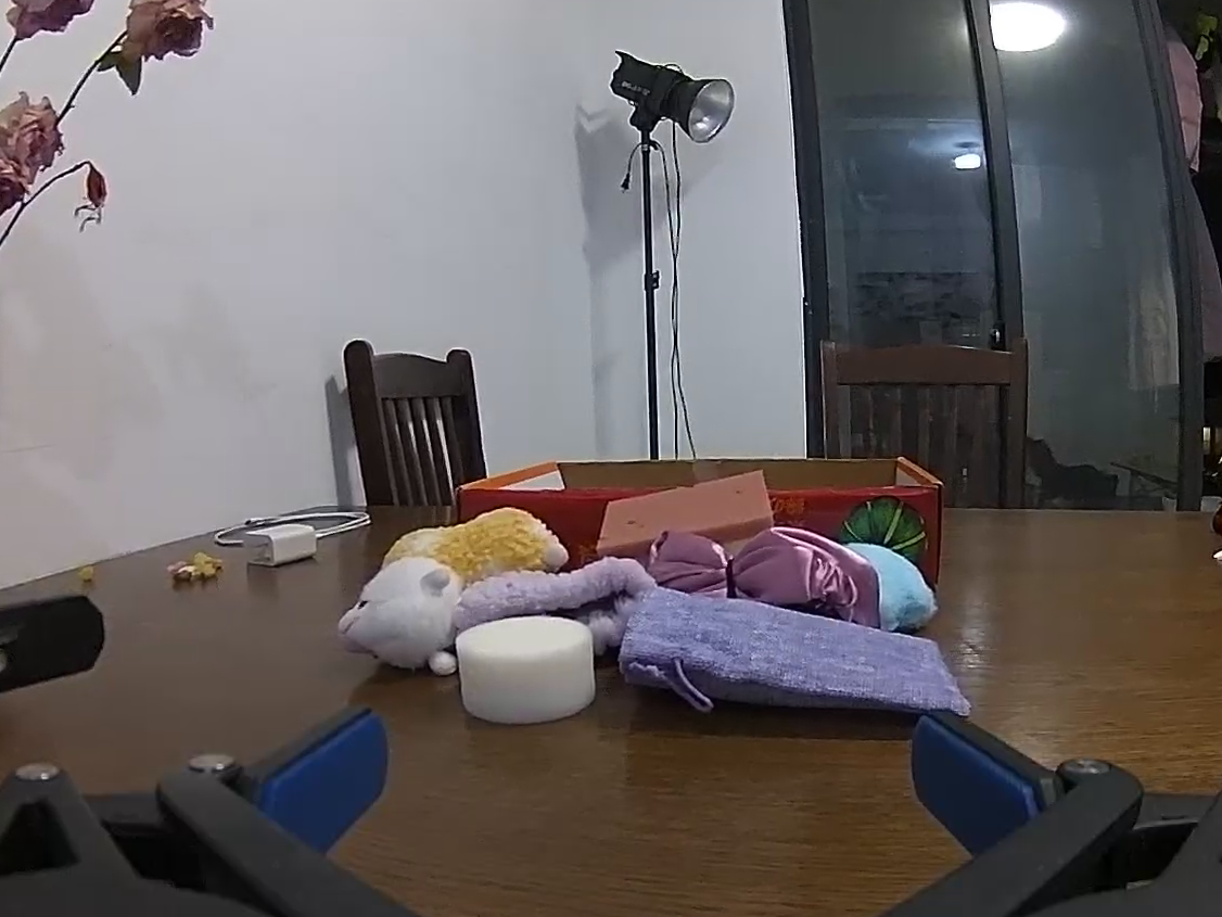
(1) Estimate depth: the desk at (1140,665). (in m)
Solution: 0.35 m, roughly.
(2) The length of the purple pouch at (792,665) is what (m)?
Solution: It's about 0.14 m long.
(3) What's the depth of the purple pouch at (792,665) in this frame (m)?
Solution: 0.31 m, roughly.
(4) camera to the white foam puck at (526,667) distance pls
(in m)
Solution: Roughly 0.33 m from the viewpoint.
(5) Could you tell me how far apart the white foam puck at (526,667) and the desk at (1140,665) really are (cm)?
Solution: It comes to 30 cm.
